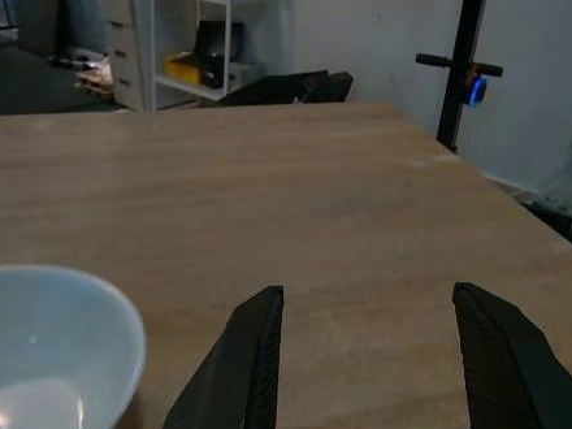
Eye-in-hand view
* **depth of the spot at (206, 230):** 39.0 centimeters.
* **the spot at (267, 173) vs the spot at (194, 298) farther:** The spot at (267, 173).
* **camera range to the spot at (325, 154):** 53.8 centimeters.
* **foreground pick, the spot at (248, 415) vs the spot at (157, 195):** The spot at (248, 415).
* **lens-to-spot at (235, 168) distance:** 49.6 centimeters.
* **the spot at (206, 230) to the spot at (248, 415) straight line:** 32.4 centimeters.
